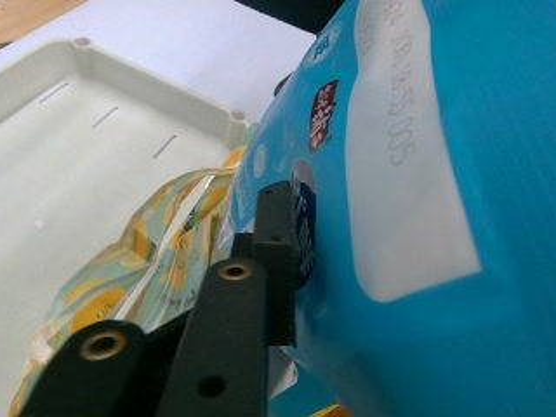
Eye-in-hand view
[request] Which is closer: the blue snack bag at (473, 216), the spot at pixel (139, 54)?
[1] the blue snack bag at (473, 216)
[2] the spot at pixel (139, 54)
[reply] [1] the blue snack bag at (473, 216)
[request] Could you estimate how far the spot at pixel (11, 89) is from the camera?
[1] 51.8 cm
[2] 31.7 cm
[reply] [2] 31.7 cm
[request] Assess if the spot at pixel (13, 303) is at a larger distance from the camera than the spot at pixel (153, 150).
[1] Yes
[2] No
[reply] [2] No
